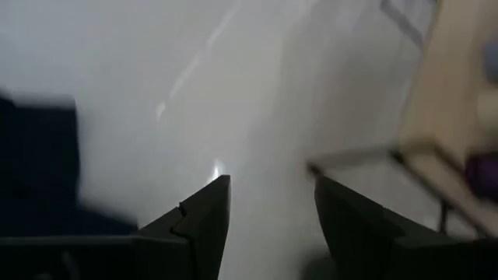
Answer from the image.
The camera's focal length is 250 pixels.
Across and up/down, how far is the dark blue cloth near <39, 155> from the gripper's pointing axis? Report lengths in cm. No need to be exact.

left 21, down 4

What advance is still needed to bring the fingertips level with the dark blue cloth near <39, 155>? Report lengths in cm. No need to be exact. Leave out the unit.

12

